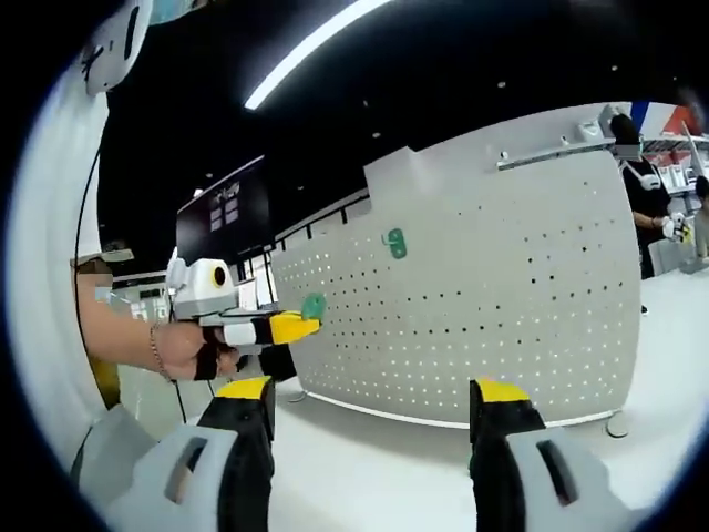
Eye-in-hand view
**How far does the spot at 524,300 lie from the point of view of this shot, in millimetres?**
Approx. 245mm.

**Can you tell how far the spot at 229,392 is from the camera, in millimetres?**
Approx. 80mm.

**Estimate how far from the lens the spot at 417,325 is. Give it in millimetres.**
Approx. 342mm.

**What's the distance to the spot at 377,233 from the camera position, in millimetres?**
Approx. 367mm.

